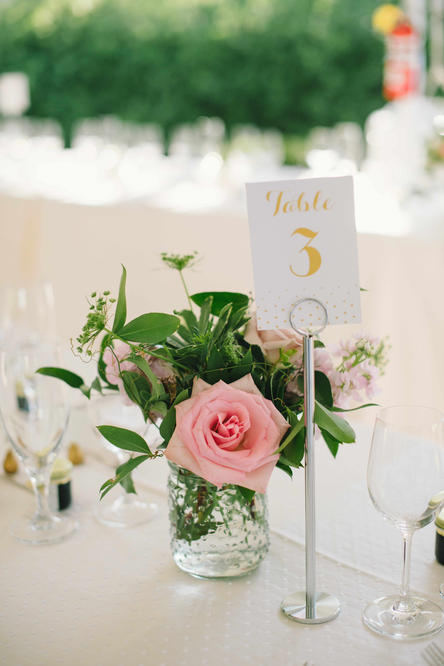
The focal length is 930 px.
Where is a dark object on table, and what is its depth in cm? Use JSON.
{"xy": [60, 485], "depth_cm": 106.6}
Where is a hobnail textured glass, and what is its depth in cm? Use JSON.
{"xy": [214, 527], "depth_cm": 89.5}
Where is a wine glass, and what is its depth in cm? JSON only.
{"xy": [126, 499], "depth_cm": 108.9}
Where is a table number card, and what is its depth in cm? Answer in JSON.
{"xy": [303, 250], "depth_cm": 81.1}
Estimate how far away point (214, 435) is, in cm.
80.9
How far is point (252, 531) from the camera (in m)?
0.913
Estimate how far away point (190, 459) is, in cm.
81.4
